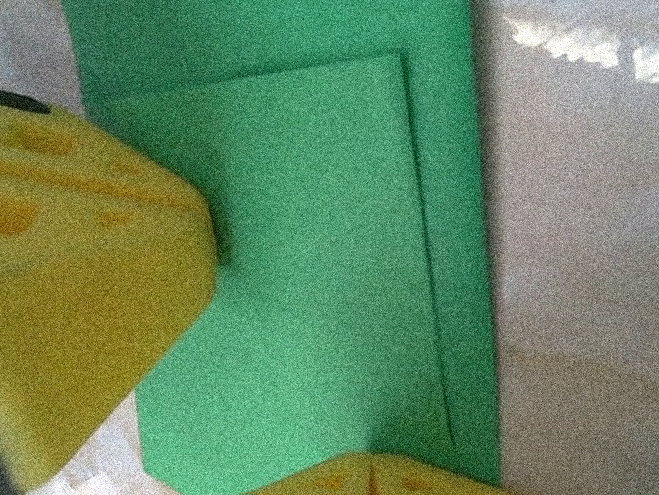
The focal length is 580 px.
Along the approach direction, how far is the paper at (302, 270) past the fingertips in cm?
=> 1.0 cm
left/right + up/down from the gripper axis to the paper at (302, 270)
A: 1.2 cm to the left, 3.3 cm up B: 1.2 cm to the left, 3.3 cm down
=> A
